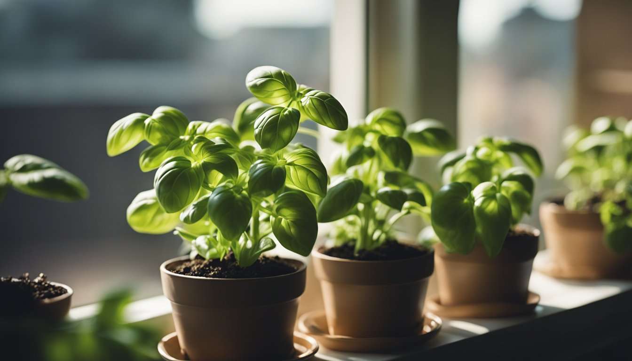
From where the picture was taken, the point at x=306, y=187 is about 61.9 centimetres away.
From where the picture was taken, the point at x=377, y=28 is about 88.5 centimetres away.
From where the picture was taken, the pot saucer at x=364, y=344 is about 68.7 centimetres away.
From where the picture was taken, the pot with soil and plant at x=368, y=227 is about 73.0 centimetres away.
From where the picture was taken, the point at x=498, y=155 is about 76.9 centimetres away.
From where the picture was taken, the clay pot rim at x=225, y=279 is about 60.8 centimetres away.
